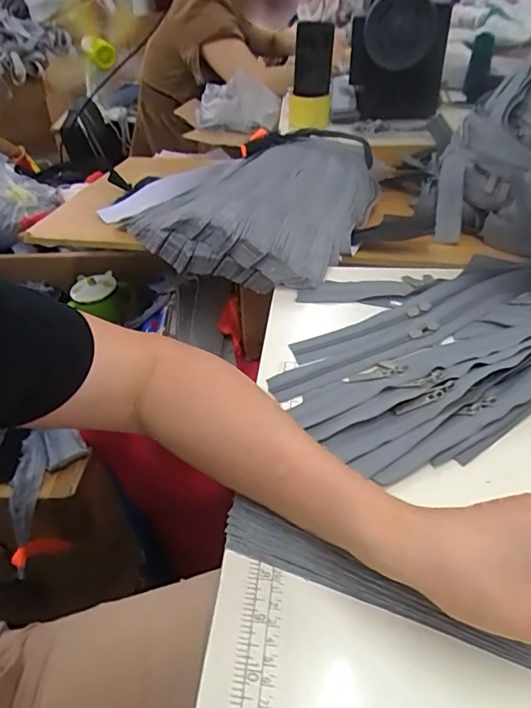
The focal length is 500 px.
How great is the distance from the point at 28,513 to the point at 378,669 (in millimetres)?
497

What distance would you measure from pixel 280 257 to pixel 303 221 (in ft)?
0.248

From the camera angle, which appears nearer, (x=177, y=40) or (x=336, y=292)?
(x=336, y=292)

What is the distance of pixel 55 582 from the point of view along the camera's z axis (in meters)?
0.765

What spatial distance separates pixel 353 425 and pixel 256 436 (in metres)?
0.114

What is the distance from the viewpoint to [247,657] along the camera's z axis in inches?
11.14

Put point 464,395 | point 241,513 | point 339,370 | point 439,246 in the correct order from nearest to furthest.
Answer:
point 241,513 < point 464,395 < point 339,370 < point 439,246

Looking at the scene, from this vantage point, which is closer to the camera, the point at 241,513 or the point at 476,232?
the point at 241,513

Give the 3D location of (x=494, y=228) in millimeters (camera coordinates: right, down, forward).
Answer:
(282, -154, 608)

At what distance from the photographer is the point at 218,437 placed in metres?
0.321

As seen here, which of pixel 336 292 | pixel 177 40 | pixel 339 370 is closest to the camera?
pixel 339 370

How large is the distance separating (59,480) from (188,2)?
3.496ft

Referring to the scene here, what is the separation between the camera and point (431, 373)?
1.405 feet

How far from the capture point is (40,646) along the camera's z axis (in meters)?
0.467

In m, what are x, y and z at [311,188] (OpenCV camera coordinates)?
(0.061, -0.218, 0.654)

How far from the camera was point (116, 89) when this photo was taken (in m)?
1.923

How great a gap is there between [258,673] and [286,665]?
16 mm

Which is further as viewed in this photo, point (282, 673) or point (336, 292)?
point (336, 292)

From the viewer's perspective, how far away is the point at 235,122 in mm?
1006

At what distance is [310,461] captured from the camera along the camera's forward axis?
29.7cm

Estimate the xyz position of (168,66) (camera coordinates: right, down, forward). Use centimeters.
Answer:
(-23.7, -70.3, 121.3)

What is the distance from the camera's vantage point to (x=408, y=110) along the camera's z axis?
35.60 inches

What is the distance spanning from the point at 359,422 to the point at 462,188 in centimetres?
40.5
